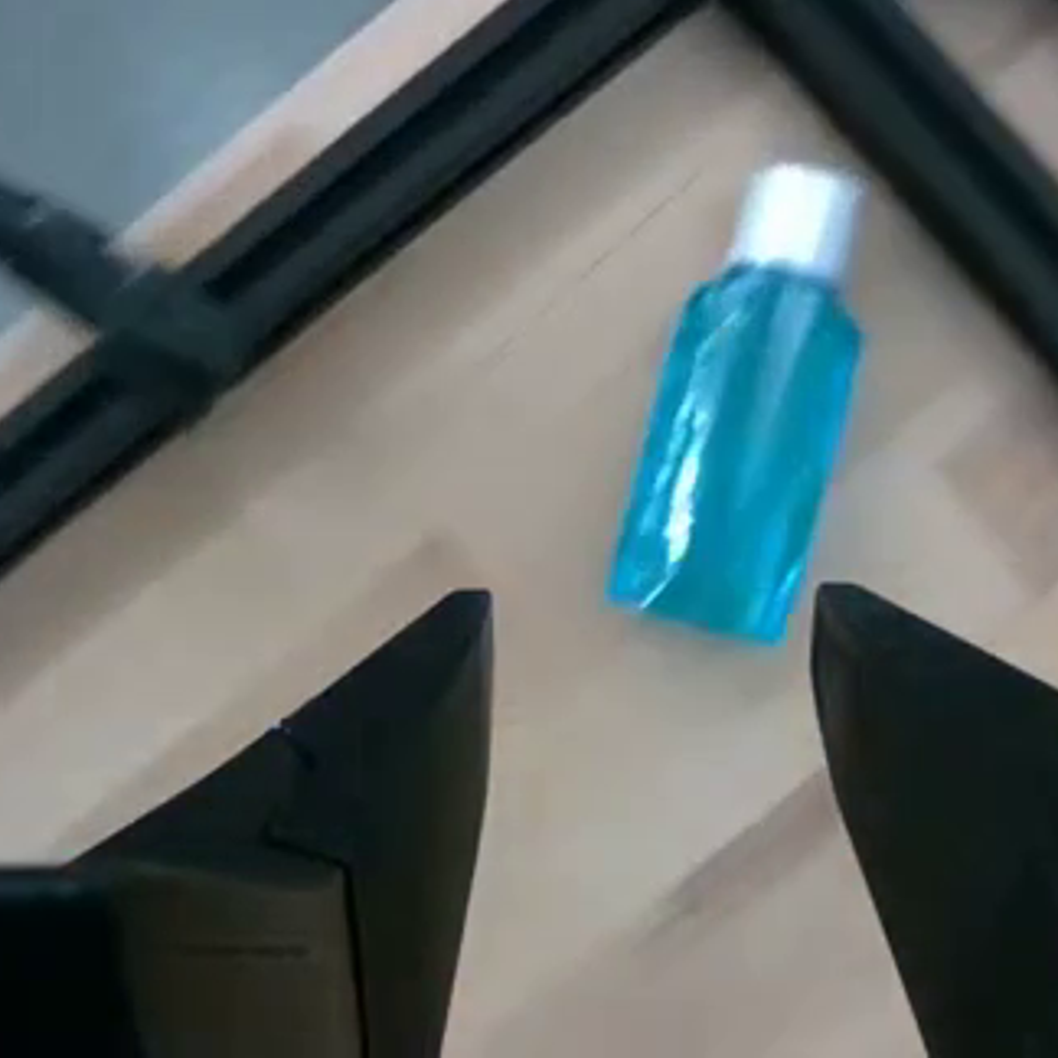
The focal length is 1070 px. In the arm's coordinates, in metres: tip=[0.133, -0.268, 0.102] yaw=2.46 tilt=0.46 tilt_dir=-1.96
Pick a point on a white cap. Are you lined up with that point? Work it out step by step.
White cap: pixel (798, 207)
Spot straight below the gripper: (697, 598)
Error right in the image ≈ 0.020 m
Error up in the image ≈ 0.077 m
Image right, in the arm's axes = (cos(yaw), sin(yaw)) = (cos(2.46), sin(2.46)) = (-0.777, 0.630)
Image up, in the arm's axes = (-sin(yaw), cos(yaw)) = (-0.630, -0.777)
Move = error right × image right + error up × image up = 0.020 × (-0.777, 0.630) + 0.077 × (-0.630, -0.777) = (-0.064, -0.047) m
Goal = tip + move = (0.133, -0.268) + (-0.064, -0.047) = (0.069, -0.315) m
Distance to move = √((-0.064)² + (-0.047)²) = 0.079 m
Lined up (within 0.02 m)? 0.079 ≥ 0.02, so no
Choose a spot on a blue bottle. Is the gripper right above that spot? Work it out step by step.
Blue bottle: pixel (749, 416)
Spot straight below the gripper: (697, 598)
Error right in the image ≈ 0.010 m
Error up in the image ≈ 0.035 m
Image right, in the arm's axes = (cos(yaw), sin(yaw)) = (cos(2.46), sin(2.46)) = (-0.777, 0.630)
Image up, in the arm's axes = (-sin(yaw), cos(yaw)) = (-0.630, -0.777)
Move = error right × image right + error up × image up = 0.010 × (-0.777, 0.630) + 0.035 × (-0.630, -0.777) = (-0.030, -0.021) m
Goal = tip + move = (0.133, -0.268) + (-0.030, -0.021) = (0.103, -0.289) m
Distance to move = √((-0.030)² + (-0.021)²) = 0.037 m
Lined up (within 0.02 m)? 0.037 ≥ 0.02, so no
